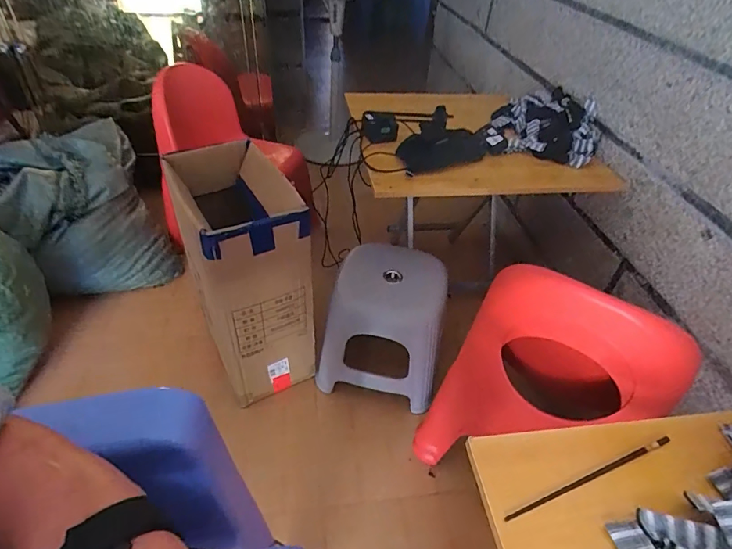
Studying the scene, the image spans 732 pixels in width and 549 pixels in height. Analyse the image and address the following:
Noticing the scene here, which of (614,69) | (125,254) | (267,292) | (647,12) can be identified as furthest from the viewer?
(125,254)

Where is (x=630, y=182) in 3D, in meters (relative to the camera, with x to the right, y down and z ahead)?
(0.647, -0.224, 1.065)

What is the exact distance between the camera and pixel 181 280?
1.50m

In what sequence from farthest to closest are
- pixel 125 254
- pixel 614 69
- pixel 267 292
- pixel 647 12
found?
1. pixel 125 254
2. pixel 614 69
3. pixel 647 12
4. pixel 267 292

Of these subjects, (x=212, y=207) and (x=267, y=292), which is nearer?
(x=267, y=292)

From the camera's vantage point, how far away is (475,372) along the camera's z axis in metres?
0.79

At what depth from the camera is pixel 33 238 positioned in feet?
4.25

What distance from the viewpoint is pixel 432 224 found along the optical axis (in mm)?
1634

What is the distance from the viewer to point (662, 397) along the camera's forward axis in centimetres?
60.9

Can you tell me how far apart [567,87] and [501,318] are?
3.191 feet

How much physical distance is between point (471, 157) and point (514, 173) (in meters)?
0.12

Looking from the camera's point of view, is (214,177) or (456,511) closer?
(456,511)

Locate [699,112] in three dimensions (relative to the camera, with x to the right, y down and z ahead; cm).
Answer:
(67.9, -33.1, 88.8)

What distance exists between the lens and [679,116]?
0.94 m

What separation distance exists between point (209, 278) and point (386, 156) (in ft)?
1.67

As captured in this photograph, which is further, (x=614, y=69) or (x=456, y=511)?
(x=614, y=69)

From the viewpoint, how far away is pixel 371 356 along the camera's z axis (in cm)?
104.9

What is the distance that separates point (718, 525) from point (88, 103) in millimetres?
2630

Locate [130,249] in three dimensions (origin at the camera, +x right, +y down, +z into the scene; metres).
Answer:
(-0.773, -0.084, 1.435)

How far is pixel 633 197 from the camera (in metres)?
1.07

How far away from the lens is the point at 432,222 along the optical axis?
1.63 metres

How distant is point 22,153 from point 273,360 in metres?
1.43

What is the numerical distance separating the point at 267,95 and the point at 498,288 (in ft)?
6.17
